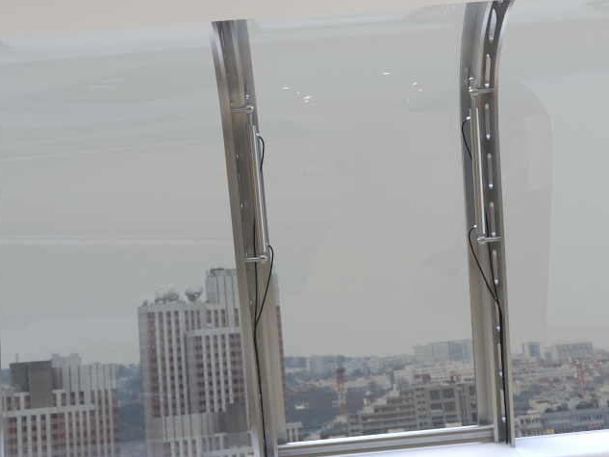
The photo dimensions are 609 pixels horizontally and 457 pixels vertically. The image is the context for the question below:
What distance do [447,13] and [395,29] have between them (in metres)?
0.31

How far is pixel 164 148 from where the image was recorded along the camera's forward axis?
5289 millimetres

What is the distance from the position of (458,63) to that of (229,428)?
106 inches

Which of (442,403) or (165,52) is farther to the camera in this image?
(442,403)

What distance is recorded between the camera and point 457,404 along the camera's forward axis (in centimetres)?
544

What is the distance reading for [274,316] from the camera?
5.34m

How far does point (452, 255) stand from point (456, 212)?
0.27 metres

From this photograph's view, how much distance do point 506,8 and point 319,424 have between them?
2.76 metres

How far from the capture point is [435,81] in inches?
205

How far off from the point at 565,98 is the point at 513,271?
3.67ft

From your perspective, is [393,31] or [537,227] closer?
[393,31]

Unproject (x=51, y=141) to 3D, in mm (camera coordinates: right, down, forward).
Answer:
(-1526, -519, 5263)

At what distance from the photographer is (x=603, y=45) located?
202 inches

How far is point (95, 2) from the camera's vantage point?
3868mm

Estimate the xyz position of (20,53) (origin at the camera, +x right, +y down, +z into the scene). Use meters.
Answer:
(-1.60, -0.98, 4.94)

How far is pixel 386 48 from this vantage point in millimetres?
5068

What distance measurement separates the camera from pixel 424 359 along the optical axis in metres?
5.41

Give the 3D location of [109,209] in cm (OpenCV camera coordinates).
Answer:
(-120, -12, 531)

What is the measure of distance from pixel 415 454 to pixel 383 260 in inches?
48.1

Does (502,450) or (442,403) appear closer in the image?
(502,450)

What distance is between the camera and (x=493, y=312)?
17.6ft
